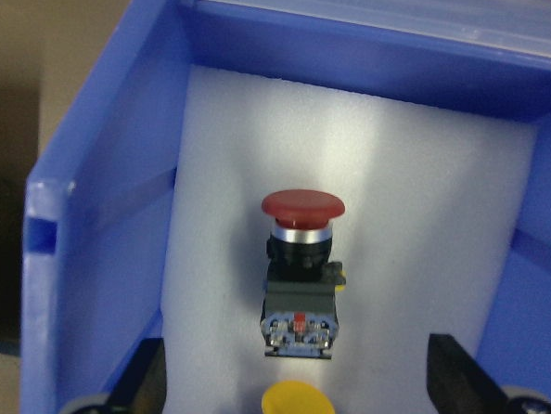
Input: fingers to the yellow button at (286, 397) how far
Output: approx 8.4 centimeters
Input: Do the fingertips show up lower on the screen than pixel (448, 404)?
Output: no
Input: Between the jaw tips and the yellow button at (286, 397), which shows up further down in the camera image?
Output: the yellow button at (286, 397)
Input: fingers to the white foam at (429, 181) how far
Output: approx 11.0 centimeters
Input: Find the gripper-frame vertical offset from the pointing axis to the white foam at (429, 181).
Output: 5.6 centimeters up
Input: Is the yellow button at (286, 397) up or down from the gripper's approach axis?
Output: down
